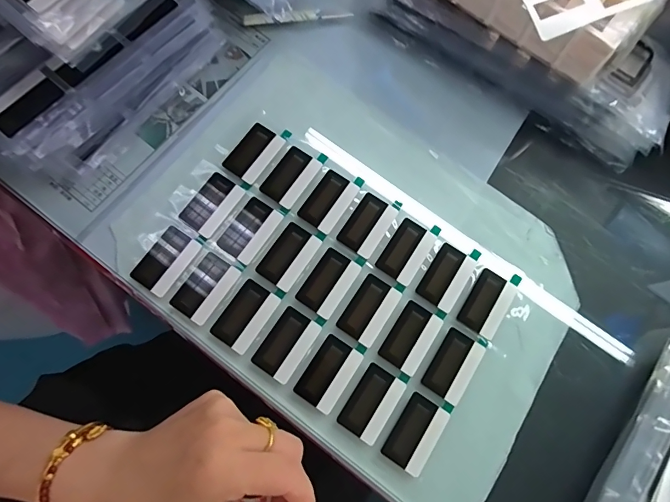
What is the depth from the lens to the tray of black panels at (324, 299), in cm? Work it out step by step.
Opposite edges: (197, 190), (466, 391)
True size across the line of sight ≈ 28.1 cm
Size in the image = √((466 - 197)² + (391 - 190)²) = 336 px
Focal length ≈ 420 px
Depth = focal length × true size / size in the image = 420 × 28.1 / 336 = 35.1 cm
